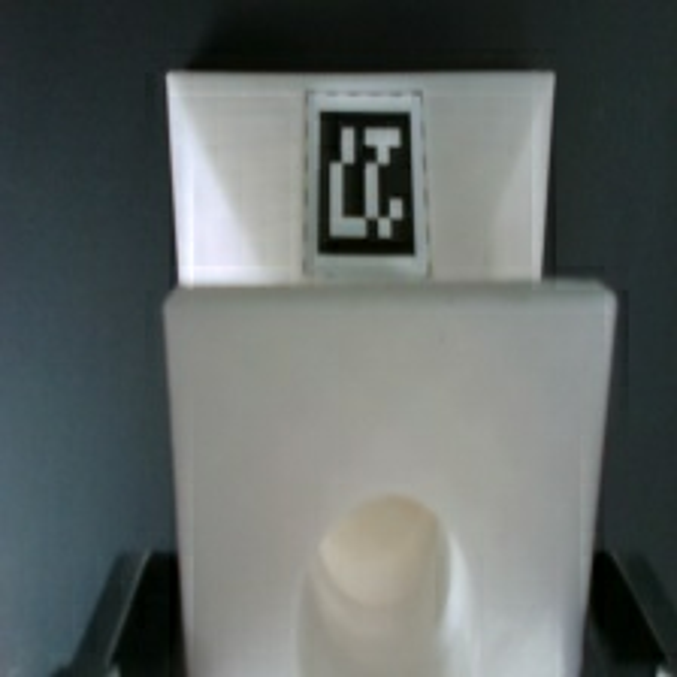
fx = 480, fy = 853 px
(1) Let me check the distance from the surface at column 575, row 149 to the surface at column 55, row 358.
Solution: 5.4 inches
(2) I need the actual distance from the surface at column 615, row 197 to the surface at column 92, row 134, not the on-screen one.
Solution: 5.2 inches
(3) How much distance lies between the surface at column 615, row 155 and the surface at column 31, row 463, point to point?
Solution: 6.3 inches
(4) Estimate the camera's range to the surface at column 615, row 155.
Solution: 4.8 inches
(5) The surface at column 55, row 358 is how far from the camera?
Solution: 4.9 inches
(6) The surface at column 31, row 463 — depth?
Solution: 5.1 inches
